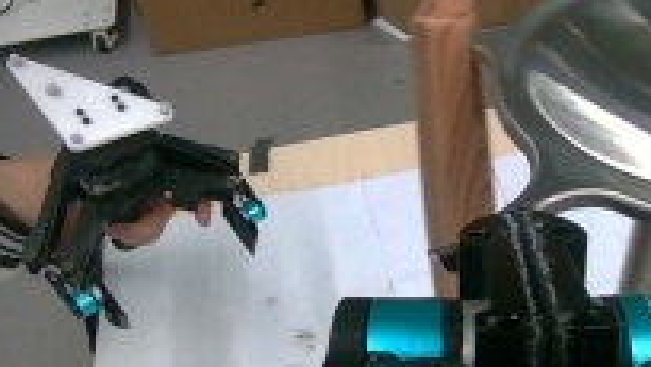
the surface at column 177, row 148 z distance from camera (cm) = 48
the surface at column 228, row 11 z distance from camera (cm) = 209
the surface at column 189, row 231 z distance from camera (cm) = 68
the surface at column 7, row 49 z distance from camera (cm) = 227
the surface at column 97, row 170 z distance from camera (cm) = 46
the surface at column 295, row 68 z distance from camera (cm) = 204
